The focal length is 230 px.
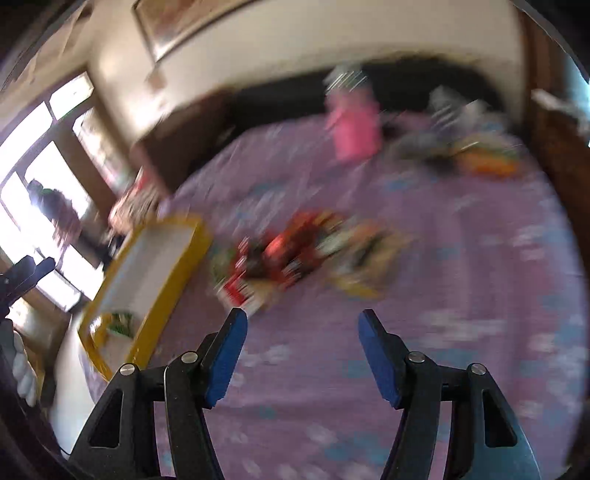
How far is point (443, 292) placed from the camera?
0.223m

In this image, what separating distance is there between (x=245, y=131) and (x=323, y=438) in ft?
6.081

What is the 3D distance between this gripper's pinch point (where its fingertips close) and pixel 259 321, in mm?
158

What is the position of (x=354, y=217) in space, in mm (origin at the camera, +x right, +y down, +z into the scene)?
(79, -54, 329)

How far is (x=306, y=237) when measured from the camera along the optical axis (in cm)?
30.3

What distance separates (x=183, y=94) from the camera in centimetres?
166.2

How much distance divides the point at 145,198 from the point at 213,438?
2.191 meters

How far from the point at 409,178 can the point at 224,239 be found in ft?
1.137

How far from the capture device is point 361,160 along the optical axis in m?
0.409

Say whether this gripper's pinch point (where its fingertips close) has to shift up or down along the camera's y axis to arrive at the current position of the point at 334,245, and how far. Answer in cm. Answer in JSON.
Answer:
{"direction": "up", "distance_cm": 4.8}

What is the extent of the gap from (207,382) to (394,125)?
0.538 metres

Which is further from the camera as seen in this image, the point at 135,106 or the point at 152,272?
the point at 135,106

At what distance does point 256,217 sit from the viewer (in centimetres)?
39.8

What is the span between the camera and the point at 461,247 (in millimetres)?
246

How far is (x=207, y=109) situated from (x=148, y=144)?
0.573m

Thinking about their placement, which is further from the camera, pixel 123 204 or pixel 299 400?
pixel 123 204

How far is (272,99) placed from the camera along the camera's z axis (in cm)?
133.3

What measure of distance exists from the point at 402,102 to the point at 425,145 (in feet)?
3.484

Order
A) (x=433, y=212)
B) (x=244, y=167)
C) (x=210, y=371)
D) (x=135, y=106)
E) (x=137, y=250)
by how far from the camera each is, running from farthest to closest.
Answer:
(x=135, y=106) → (x=244, y=167) → (x=137, y=250) → (x=433, y=212) → (x=210, y=371)

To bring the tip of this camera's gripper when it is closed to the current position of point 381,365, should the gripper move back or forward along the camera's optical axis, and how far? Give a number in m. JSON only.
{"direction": "back", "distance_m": 0.053}

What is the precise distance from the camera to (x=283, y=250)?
0.290 meters

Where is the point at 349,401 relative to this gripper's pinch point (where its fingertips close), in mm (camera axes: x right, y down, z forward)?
(46, 107, 57)

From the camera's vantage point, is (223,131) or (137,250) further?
(223,131)

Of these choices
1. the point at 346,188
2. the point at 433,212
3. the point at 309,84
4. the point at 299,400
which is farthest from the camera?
the point at 309,84

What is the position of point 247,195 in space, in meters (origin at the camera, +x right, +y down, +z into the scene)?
(-0.109, -0.120, 0.441)

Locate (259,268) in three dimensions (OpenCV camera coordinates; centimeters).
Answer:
(-5.6, 1.9, 30.2)

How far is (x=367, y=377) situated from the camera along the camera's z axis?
19.7cm
